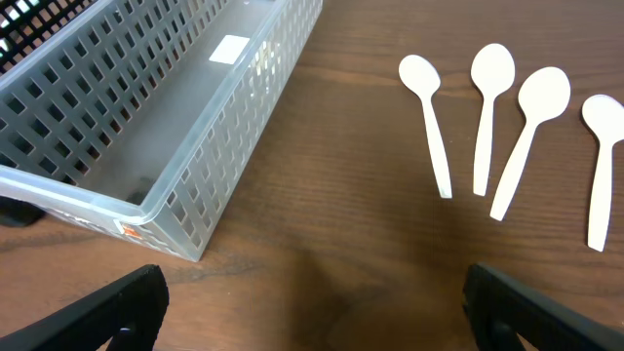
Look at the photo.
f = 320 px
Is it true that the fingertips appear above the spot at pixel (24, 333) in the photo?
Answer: yes
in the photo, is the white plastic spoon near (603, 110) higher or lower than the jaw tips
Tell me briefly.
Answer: The white plastic spoon near (603, 110) is higher in the photo.
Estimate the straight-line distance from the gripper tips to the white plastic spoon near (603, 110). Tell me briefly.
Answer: roughly 32.2 cm
